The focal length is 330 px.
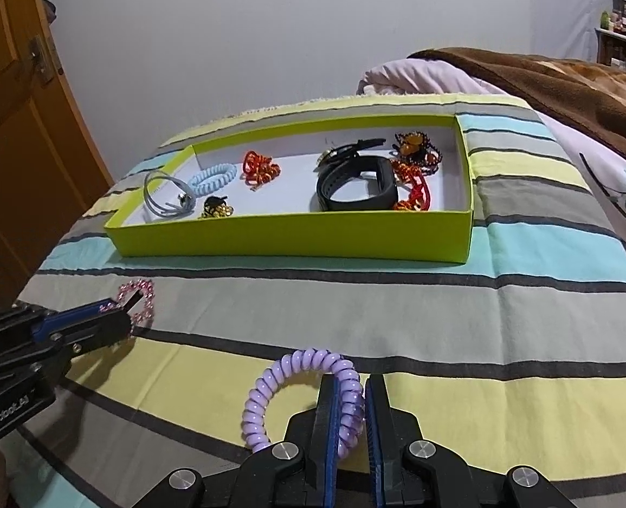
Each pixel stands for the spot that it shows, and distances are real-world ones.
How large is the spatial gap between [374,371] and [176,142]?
528mm

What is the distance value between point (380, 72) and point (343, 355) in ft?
2.346

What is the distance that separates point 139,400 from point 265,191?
0.612ft

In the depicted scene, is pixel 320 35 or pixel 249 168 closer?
pixel 249 168

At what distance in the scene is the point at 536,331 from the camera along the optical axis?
0.124 meters

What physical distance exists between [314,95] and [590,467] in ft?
4.787

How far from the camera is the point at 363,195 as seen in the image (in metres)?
0.236

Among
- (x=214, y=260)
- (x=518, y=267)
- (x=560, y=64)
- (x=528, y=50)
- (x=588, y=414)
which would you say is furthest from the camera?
(x=528, y=50)

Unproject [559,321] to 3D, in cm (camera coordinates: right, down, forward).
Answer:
(11.6, 2.9, 12.4)

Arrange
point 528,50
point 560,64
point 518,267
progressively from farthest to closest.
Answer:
point 528,50, point 560,64, point 518,267

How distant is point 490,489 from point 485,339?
8.8cm

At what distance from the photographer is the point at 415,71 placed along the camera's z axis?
0.587m

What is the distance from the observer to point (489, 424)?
102 mm

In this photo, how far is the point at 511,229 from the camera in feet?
0.578

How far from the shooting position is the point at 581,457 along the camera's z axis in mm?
77

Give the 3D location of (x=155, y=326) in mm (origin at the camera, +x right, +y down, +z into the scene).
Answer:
(-100, 42, 190)

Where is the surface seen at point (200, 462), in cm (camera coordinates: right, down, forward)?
(-5.2, 8.7, 11.8)

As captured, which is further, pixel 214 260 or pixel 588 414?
pixel 214 260

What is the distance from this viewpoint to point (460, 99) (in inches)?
14.68

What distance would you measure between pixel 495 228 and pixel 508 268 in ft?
0.113

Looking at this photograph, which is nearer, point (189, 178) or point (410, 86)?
point (189, 178)

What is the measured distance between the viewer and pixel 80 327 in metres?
0.144

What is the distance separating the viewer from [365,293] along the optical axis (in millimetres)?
170
